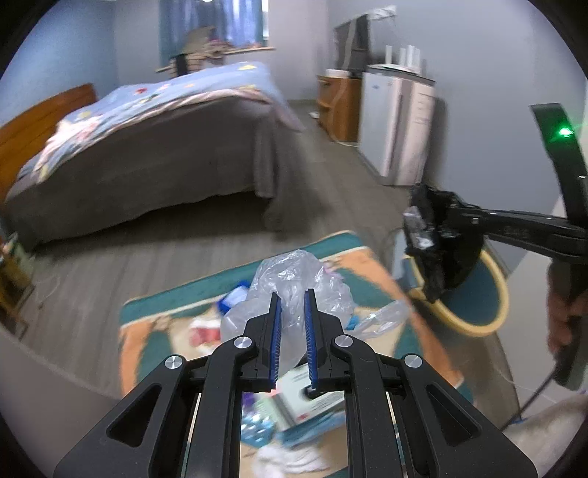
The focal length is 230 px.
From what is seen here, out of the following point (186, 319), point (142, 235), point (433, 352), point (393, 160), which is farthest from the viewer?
point (393, 160)

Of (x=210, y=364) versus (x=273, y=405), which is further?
(x=273, y=405)

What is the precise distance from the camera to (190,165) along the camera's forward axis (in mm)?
685

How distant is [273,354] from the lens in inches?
2.97

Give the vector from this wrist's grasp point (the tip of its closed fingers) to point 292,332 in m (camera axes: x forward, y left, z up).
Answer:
(0.007, 0.001, -0.023)

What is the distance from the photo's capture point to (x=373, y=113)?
0.995 metres

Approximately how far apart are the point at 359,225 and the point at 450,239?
2.290 ft

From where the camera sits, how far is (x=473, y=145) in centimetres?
65.7

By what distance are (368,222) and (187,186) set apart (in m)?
0.707

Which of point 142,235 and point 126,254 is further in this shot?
point 142,235

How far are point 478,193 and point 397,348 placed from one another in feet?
2.669

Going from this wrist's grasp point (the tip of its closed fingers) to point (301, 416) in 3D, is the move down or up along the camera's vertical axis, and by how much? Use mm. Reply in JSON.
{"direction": "down", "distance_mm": 162}

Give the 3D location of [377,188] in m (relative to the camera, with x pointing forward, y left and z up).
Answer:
(1.063, -0.423, 0.275)

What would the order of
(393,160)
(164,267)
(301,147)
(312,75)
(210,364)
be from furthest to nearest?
(312,75)
(301,147)
(393,160)
(164,267)
(210,364)

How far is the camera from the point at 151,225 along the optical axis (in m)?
0.892

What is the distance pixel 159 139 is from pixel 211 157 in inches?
8.25

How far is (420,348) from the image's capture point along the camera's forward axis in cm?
28.6

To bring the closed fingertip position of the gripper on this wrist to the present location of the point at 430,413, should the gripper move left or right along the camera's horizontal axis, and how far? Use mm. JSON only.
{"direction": "right", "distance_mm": 38}

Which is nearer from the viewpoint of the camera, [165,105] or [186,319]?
[186,319]

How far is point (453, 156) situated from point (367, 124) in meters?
0.507

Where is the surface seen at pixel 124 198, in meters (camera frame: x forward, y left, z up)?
(0.717, 0.690, 0.179)

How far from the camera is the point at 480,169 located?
65.2 centimetres

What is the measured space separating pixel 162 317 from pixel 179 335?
0.047m

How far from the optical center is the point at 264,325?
0.090 meters

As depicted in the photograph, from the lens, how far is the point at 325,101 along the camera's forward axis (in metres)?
1.475

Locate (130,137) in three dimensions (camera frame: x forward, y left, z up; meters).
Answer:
(0.589, 0.588, 0.377)

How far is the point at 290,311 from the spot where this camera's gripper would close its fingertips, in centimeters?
1.3
